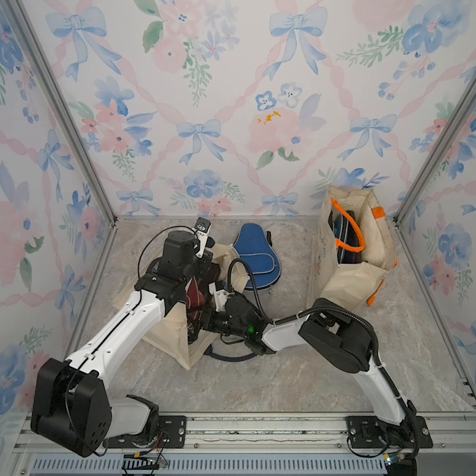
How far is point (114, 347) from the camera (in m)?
0.47
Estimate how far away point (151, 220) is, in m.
1.23
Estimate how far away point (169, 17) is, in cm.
75.3
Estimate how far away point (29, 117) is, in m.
0.79
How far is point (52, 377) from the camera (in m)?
0.41
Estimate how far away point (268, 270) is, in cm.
101.9
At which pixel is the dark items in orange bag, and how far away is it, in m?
(344, 231), 0.932 m
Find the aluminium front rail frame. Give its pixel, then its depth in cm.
(202, 435), 76.5 cm
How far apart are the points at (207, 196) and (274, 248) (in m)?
0.33
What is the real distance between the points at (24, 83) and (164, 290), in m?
0.67
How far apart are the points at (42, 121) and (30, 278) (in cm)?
43.5
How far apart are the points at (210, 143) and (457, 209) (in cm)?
81.1
